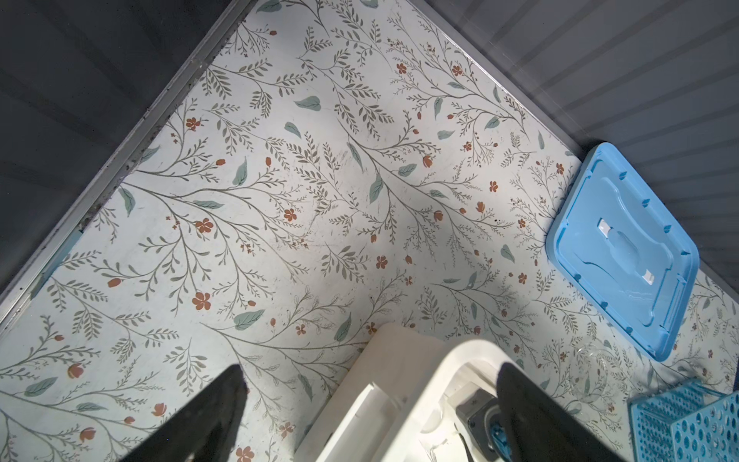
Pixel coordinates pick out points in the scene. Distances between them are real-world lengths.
The straight-line distance between point (x=453, y=143) and point (x=355, y=106) is 154 mm.
From the lens, point (x=90, y=88) is about 241 mm away.
From the lens, point (x=378, y=149) is about 351 mm away.
The camera sees point (x=533, y=367) at a depth of 403 mm.
